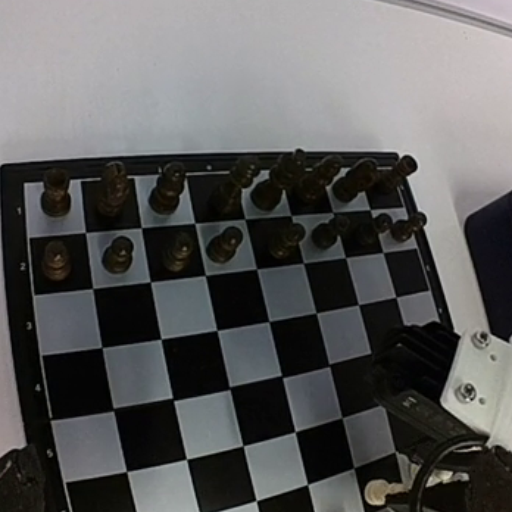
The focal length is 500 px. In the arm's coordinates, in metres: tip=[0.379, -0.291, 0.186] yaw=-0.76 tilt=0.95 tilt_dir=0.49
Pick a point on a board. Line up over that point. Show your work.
Board: at (197, 368)
Spot straight below the gripper: (126, 460)
Error right in the picture ≈ 0.035 m
Error up in the picture ≈ 0.050 m
Picture right, in the arm's axes = (cos(yaw), sin(yaw)) = (cos(-0.76), sin(-0.76)) = (0.725, -0.689)
Picture up, in the arm's axes = (-sin(yaw), cos(yaw)) = (0.689, 0.725)
Move = error right × picture right + error up × picture up = 0.035 × (0.725, -0.689) + 0.050 × (0.689, 0.725) = (0.060, 0.012) m
New position = tip + move = (0.379, -0.291) + (0.060, 0.012) = (0.439, -0.279) m
Distance to move = √(0.060² + 0.012²) = 0.061 m
Lined up already (within 0.02 m)? 0.061 ≥ 0.02, so no
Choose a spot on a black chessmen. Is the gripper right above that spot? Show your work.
Black chessmen: at (227, 194)
Spot straight below the gripper: (126, 460)
Error right in the picture ≈ 0.042 m
Error up in the picture ≈ 0.147 m
Picture right, in the arm's axes = (cos(yaw), sin(yaw)) = (cos(-0.76), sin(-0.76)) = (0.725, -0.689)
Picture up, in the arm's axes = (-sin(yaw), cos(yaw)) = (0.689, 0.725)
Move = error right × picture right + error up × picture up = 0.042 × (0.725, -0.689) + 0.147 × (0.689, 0.725) = (0.132, 0.078) m
New position = tip + move = (0.379, -0.291) + (0.132, 0.078) = (0.511, -0.213) m
Distance to move = √(0.132² + 0.078²) = 0.153 m
Lined up (within 0.02 m)? 0.153 ≥ 0.02, so no
